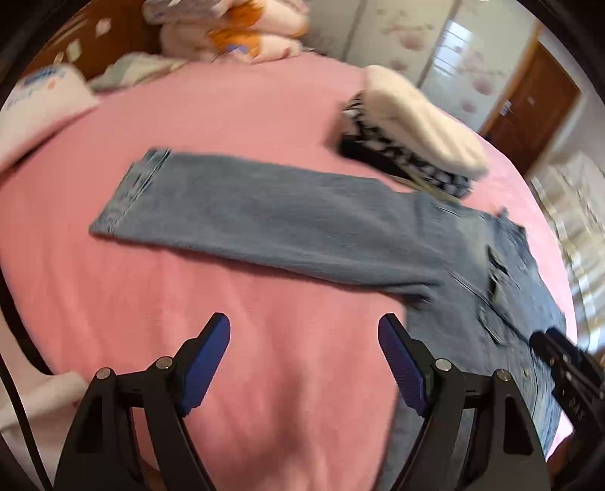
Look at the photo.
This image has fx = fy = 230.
Operator: Give me the depth of the point at (129, 304). Roughly is fine. Tell me briefly.
Robot: The point at (129, 304) lies at roughly 18 centimeters from the camera.
Operator: What is the depth value of the point at (436, 233)? Roughly is fine. Tell me briefly.
Robot: The camera sees the point at (436, 233) at a depth of 31 centimeters.
Operator: What's the range from the camera to the point at (110, 257)? Roughly is fine. Tell me briefly.
Robot: The distance from the camera to the point at (110, 257) is 20 centimeters.
Operator: How far off is the point at (275, 409) from whoever took this picture? Roughly is fine. Tell me briefly.
Robot: The camera sees the point at (275, 409) at a depth of 16 centimeters.
